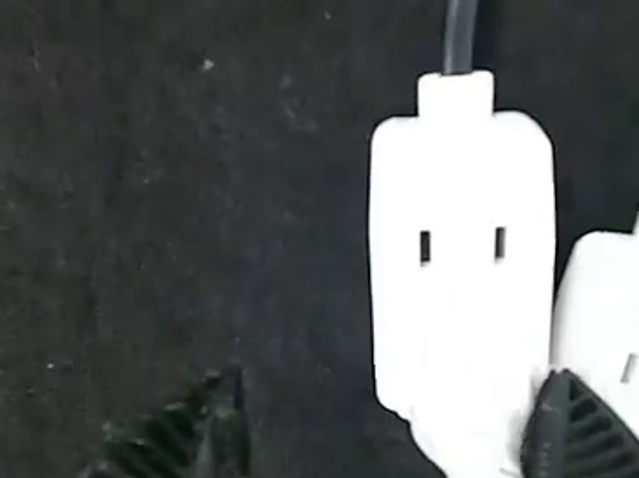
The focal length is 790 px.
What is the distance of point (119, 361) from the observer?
151mm

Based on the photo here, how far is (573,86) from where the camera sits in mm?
131

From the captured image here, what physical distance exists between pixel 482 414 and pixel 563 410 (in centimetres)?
1.6

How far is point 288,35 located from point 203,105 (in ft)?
0.060

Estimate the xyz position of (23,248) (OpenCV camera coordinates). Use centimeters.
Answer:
(-5.4, 0.2, 14.4)

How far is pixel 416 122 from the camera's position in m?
0.126

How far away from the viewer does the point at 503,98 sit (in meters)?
0.133

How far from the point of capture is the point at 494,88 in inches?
5.22

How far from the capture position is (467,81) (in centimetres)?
12.1

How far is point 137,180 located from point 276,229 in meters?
0.026

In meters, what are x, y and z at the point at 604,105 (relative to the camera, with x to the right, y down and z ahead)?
(0.047, -0.022, 0.132)

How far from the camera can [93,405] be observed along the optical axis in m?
0.154

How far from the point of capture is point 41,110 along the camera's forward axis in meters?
0.135

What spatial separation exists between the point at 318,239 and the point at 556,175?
0.042 meters

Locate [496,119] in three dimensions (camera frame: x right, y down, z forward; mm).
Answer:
(27, -18, 124)

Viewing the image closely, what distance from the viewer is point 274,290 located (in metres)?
0.145

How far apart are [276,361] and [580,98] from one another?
71 mm

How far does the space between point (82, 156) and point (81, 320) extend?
0.104 feet
